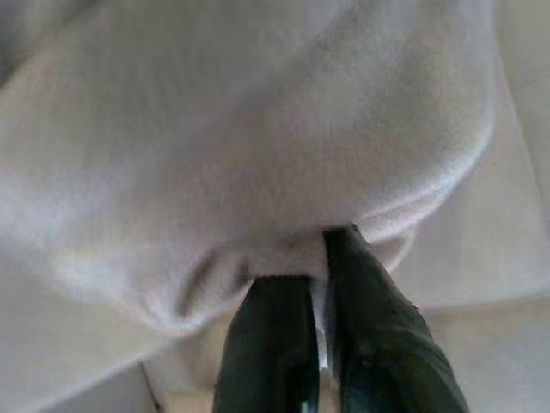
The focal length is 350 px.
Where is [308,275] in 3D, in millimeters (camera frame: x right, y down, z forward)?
(6, 13, 69)

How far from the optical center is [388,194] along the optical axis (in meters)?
0.07

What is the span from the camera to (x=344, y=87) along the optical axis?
65mm

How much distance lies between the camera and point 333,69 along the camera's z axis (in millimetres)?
64

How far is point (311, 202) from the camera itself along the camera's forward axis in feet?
0.21

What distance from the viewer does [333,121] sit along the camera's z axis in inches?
2.48

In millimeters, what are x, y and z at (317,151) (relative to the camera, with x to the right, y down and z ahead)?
(7, -10, 63)

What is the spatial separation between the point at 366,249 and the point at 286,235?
17mm

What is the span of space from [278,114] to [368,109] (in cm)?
1.7

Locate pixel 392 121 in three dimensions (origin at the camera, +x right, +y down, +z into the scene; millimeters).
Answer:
(22, -17, 67)

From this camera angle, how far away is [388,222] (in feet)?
0.24

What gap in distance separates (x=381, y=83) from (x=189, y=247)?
5.0 centimetres

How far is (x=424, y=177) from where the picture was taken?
0.07 meters

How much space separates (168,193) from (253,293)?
0.03 m

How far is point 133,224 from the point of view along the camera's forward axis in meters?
0.07

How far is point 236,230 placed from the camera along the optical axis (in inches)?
2.59

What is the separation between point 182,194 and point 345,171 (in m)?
0.03

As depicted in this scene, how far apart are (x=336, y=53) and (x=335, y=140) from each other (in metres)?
0.02
